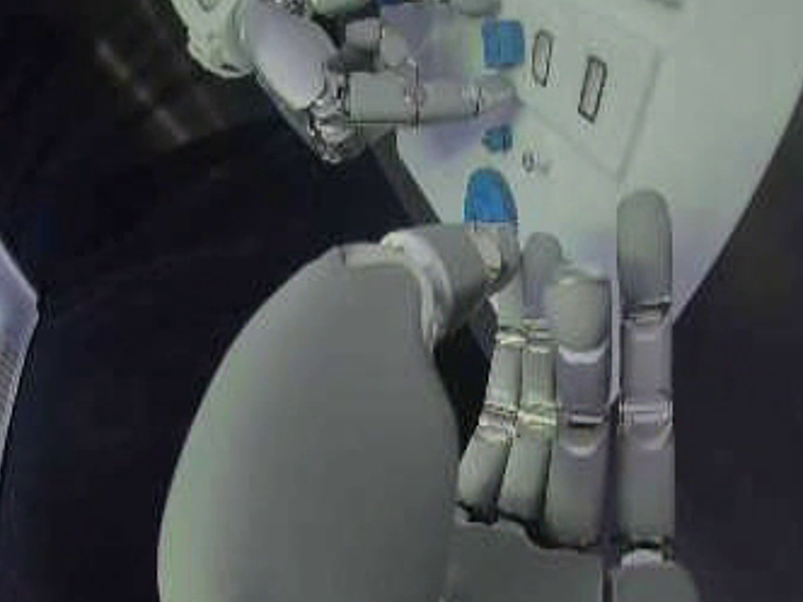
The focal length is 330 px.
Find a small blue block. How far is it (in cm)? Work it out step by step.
Pixel: (501, 37)
Opposite edges: (503, 20), (503, 66)
Apparent size = 66 - 20 = 46 px
Physical size ≈ 2.2 cm
Depth = focal length · physical size / apparent size = 330 · 2.2 / 46 = 15.8 cm
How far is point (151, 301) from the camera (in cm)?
84.8
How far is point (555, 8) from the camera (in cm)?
12.6
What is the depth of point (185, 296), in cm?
85.1
